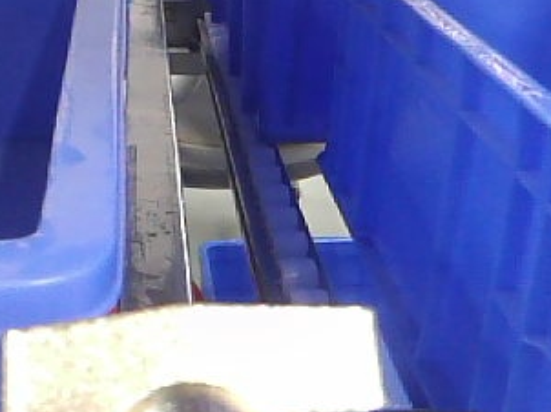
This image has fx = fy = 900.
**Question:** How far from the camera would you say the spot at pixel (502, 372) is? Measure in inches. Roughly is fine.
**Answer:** 14 in.

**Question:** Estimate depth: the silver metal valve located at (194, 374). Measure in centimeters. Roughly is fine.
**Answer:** 10 cm.

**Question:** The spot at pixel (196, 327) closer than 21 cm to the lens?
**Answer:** Yes.

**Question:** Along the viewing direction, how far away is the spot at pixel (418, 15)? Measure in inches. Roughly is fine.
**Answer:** 17 in.

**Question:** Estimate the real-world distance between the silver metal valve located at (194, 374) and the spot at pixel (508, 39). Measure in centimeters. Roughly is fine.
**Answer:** 61 cm.

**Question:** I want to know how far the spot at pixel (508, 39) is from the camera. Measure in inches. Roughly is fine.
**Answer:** 26 in.

